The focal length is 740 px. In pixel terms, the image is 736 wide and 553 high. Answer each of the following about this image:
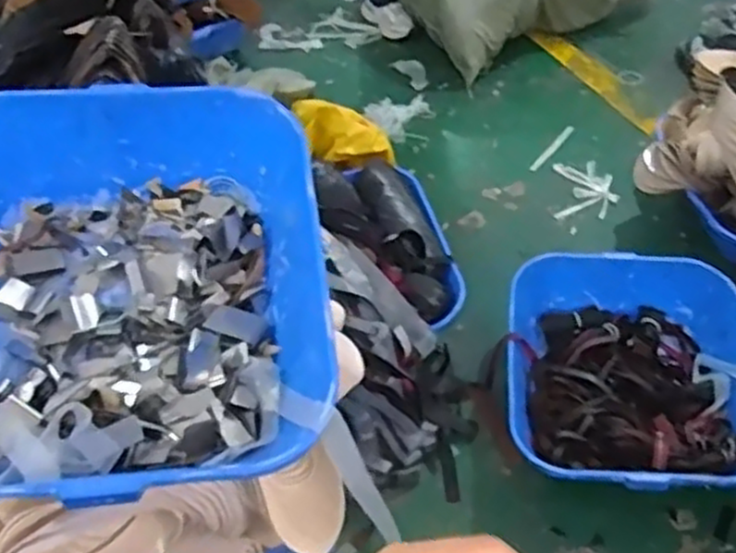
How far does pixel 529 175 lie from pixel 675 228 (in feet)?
1.473

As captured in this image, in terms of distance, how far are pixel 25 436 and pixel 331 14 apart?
2235mm

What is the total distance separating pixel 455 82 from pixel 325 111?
559mm

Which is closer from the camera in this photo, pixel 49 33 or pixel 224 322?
pixel 224 322

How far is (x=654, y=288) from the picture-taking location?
170.0cm

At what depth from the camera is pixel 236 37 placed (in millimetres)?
2536

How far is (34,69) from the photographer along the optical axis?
1.323 meters

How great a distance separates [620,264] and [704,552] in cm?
65.9

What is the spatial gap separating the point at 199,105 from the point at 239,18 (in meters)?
1.584

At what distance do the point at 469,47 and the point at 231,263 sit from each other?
1470 mm

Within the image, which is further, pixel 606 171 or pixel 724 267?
pixel 606 171

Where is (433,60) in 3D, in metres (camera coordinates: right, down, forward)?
(0.218, -0.717, 2.473)

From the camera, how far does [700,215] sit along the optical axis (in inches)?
70.89

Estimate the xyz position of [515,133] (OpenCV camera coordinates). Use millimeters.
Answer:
(444, -429, 2218)

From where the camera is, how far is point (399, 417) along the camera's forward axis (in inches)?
62.66

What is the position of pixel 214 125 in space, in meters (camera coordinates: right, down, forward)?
(-0.219, -0.217, 1.086)

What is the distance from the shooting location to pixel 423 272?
169.4cm

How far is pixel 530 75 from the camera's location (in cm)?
235.7

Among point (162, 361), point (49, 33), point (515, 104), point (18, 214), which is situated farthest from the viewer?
point (515, 104)

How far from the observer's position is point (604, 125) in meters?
2.175

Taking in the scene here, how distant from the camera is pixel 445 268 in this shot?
1.679 m

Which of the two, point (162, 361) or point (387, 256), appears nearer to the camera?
point (162, 361)

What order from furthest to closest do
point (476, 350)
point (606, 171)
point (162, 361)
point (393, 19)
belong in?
point (393, 19), point (606, 171), point (476, 350), point (162, 361)
